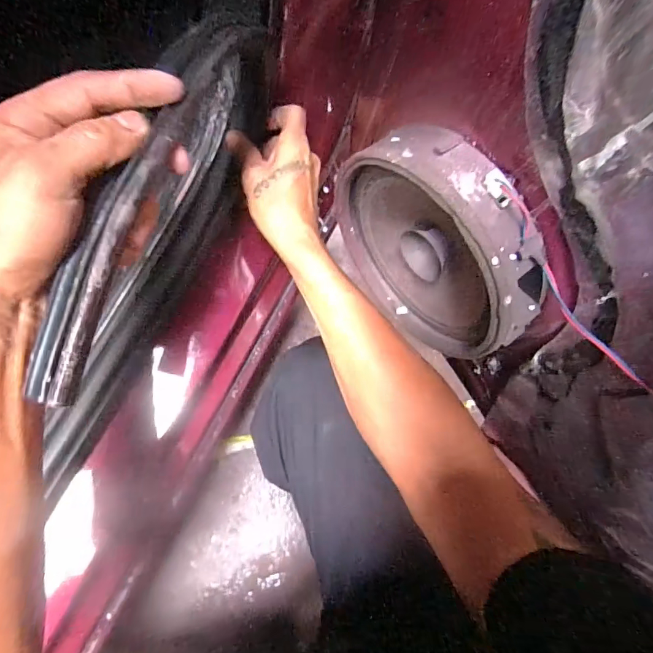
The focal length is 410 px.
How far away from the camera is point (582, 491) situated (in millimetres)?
338

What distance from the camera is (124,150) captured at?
210mm

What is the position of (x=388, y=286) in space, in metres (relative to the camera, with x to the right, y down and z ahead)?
(0.055, -0.035, 0.366)

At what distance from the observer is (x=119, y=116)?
213mm

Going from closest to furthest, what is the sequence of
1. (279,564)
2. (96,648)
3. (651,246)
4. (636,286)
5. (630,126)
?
1. (630,126)
2. (651,246)
3. (636,286)
4. (96,648)
5. (279,564)

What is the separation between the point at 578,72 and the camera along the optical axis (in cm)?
16.3

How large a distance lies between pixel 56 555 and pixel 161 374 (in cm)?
31.2

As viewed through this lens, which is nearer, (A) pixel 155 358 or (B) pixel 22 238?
(B) pixel 22 238

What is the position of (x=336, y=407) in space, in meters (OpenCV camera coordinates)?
(0.010, 0.083, 0.416)

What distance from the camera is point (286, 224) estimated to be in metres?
0.369

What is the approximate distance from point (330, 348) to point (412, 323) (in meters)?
0.077

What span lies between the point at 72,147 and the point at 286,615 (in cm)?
77.7

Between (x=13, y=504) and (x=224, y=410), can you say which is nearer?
(x=13, y=504)

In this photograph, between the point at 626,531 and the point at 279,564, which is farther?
the point at 279,564

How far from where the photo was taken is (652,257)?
0.613ft

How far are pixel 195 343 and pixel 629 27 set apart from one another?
0.408 m

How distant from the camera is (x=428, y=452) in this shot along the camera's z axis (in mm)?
326

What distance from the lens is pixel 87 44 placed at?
401mm

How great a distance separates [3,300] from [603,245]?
0.293m

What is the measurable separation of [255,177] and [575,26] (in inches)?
10.41

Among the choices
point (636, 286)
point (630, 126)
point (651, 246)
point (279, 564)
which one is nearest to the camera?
point (630, 126)

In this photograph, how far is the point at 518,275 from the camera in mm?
232

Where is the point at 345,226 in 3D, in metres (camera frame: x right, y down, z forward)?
(0.016, -0.085, 0.347)
